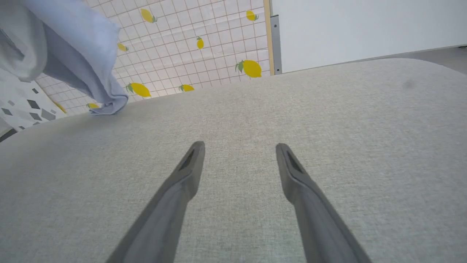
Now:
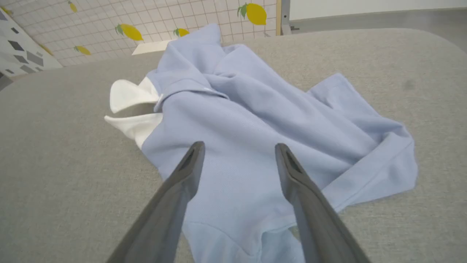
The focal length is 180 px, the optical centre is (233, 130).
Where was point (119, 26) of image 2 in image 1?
[129, 85]
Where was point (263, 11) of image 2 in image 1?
[258, 66]
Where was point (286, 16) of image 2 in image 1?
[279, 69]
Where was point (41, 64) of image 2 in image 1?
[53, 121]
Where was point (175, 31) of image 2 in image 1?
[180, 87]
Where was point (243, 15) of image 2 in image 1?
[241, 70]
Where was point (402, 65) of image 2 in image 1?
[397, 83]
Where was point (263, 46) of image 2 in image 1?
[259, 81]
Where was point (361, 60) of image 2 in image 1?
[354, 83]
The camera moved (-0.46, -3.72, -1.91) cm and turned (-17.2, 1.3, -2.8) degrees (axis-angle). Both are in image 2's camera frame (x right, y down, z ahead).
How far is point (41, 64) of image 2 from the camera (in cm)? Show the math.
In image 1: (53, 121)
Lens distortion: too large to triangulate
Estimated depth ≈ 104.6 cm
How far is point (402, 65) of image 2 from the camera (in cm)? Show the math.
In image 1: (397, 83)
Lens distortion: too large to triangulate
Estimated depth ≈ 25.1 cm
